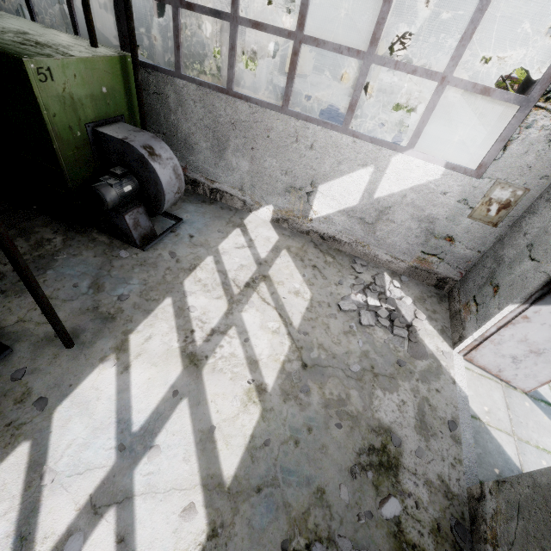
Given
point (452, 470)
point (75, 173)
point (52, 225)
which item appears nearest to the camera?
point (452, 470)

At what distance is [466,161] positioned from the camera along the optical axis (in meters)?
15.7

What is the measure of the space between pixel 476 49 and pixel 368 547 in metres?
12.3

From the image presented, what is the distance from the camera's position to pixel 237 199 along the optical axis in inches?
295

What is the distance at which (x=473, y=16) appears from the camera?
4.02 metres

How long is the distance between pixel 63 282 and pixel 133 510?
3811mm

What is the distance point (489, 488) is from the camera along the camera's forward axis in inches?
137

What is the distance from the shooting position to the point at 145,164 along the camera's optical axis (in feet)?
16.8

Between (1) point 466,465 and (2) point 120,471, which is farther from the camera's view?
(1) point 466,465

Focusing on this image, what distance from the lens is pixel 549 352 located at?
4531mm

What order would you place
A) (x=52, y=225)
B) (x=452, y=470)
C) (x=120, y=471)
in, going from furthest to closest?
(x=52, y=225) → (x=452, y=470) → (x=120, y=471)

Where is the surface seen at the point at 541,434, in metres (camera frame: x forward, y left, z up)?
(4.71, -4.54, -2.71)

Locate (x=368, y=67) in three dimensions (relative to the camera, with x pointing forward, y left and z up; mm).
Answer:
(4812, -1617, 3632)

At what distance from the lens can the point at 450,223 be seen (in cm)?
580

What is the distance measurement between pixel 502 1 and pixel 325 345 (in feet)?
33.2

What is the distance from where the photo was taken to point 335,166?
599 centimetres

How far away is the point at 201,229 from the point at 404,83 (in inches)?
959

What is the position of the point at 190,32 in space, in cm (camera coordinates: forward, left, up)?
(1933, 595, 1706)

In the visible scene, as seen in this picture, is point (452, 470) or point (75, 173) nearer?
point (452, 470)

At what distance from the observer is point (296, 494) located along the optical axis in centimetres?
341

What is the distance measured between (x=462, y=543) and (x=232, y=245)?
6046 mm

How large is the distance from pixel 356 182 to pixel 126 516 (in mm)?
6500

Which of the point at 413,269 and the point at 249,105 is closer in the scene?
the point at 249,105
